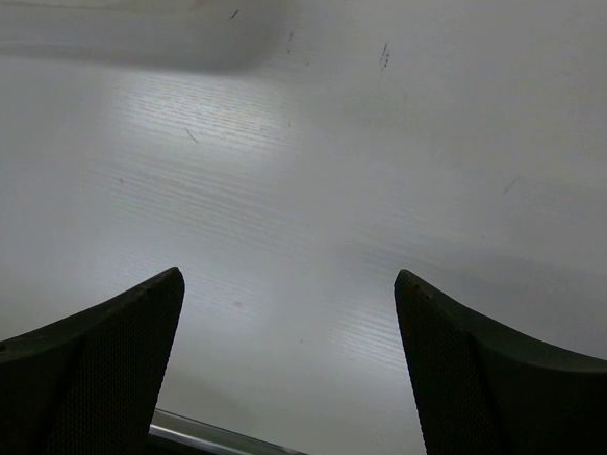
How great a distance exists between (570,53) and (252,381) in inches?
13.87

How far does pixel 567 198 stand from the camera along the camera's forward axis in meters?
0.298

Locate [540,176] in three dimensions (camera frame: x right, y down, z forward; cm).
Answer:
(17.5, -3.8, 29.8)

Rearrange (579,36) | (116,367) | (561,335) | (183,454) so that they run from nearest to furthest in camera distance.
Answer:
(116,367) < (579,36) < (561,335) < (183,454)

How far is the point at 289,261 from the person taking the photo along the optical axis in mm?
332

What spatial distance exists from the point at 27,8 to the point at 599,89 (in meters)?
0.439

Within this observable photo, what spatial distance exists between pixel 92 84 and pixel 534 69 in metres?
0.338

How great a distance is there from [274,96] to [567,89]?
21.2 centimetres

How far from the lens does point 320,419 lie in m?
0.352

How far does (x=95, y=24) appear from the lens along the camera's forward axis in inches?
12.58

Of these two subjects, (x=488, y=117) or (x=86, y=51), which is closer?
(x=488, y=117)

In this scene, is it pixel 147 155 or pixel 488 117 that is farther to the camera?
pixel 147 155

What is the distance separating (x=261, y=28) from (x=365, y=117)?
0.103 meters

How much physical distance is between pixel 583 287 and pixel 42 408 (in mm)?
350

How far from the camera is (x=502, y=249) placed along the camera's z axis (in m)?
0.310

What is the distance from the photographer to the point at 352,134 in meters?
0.310

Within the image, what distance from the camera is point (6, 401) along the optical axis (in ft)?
0.202

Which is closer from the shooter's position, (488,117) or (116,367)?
(116,367)

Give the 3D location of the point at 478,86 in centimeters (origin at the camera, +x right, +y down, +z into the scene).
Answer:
(12.7, -10.2, 29.3)

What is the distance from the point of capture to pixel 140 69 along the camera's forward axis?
32.1cm

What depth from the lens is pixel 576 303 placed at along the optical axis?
309 millimetres

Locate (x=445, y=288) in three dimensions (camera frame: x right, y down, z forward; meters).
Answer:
(0.111, 0.048, 0.320)

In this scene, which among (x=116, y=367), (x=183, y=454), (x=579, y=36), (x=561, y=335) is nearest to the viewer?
(x=116, y=367)
